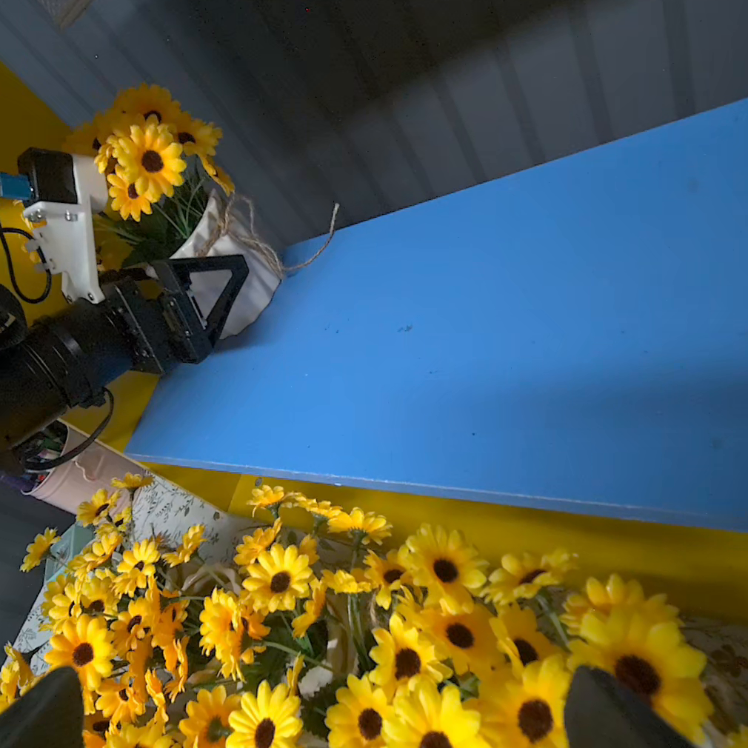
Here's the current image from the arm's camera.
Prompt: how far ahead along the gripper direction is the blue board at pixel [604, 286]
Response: 175mm

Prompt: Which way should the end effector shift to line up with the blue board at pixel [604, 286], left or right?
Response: right

